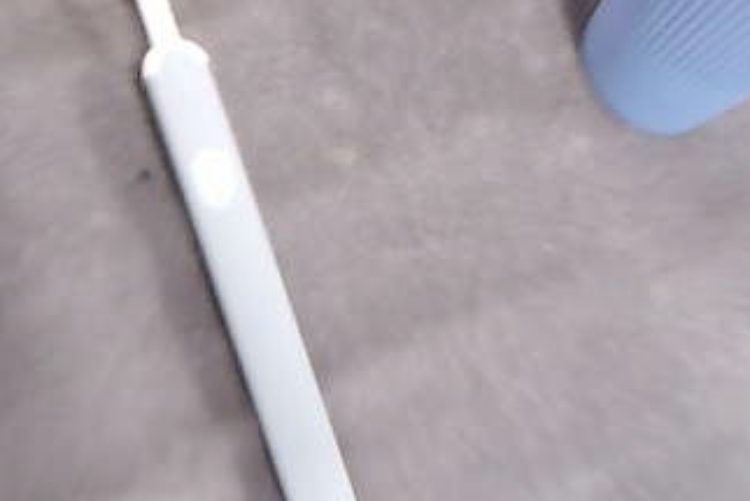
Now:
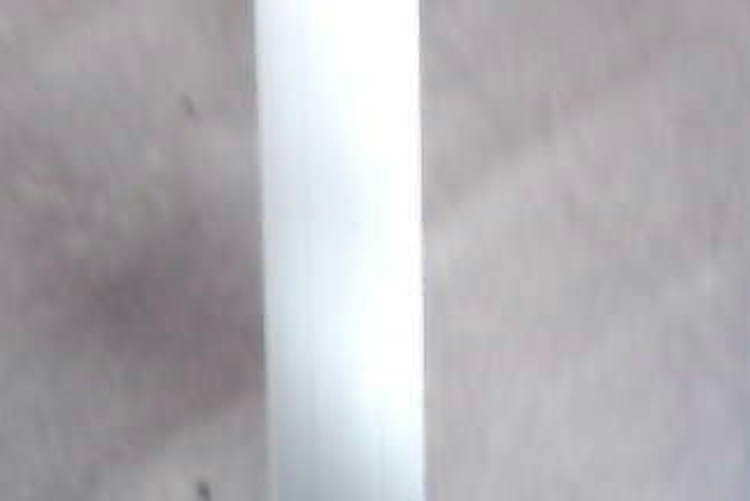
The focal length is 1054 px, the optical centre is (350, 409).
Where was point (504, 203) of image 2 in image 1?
[416, 365]
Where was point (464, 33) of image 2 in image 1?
[413, 193]
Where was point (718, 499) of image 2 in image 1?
out of view
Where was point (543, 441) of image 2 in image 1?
out of view
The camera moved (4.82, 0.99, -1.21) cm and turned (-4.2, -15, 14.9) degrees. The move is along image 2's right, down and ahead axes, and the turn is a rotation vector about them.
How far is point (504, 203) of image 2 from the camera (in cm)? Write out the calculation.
Same point in image 1: (416, 365)
Lens distortion: small
With the camera's turn undone = (416, 365) rotated by (4.2, 15, -14.9) degrees = (677, 230)
Shift in x = 677 - 504 = 173 px
Pixels from centre = 677 - 350 = 327 px
Depth = (focal length * move right - pixels from centre * move ahead) / shift = (1054 * 4.82 - 327 * (-1.21)) / 173 = (5080.28 - (-395.67)) / 173 = 5475.95 / 173 = 31.7 cm
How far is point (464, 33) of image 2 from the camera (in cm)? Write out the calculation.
Same point in image 1: (413, 193)
Lens distortion: small
With the camera's turn undone = (413, 193) rotated by (4.2, 15, -14.9) degrees = (628, 53)
Shift in x = 628 - 464 = 164 px
Pixels from centre = 628 - 350 = 278 px
Depth = (focal length * move right - pixels from centre * move ahead) / shift = (1054 * 4.82 - 278 * (-1.21)) / 164 = (5080.28 - (-336.38)) / 164 = 5416.66 / 164 = 33.0 cm
